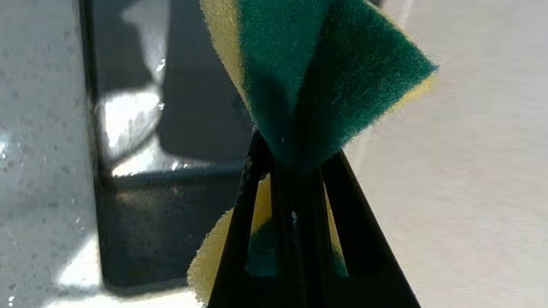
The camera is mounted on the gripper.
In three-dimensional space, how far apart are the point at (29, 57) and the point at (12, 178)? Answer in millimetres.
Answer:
I'd say 61 mm.
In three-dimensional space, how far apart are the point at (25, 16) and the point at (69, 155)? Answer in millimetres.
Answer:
I'd say 72 mm.
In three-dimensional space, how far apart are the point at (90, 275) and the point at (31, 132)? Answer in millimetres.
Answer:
I'd say 82 mm.
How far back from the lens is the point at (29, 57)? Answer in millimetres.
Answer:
That's 222 mm.
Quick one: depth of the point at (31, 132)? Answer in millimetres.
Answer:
About 223 mm from the camera.
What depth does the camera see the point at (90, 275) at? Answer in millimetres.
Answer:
The depth is 243 mm.
